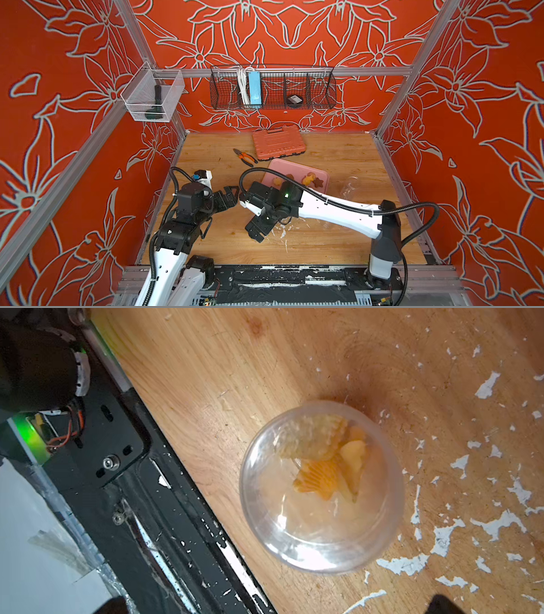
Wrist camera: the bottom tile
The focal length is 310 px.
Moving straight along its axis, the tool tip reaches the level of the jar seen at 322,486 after 35 millimetres.
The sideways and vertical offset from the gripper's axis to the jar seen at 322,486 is 16 millimetres right and 20 millimetres up.
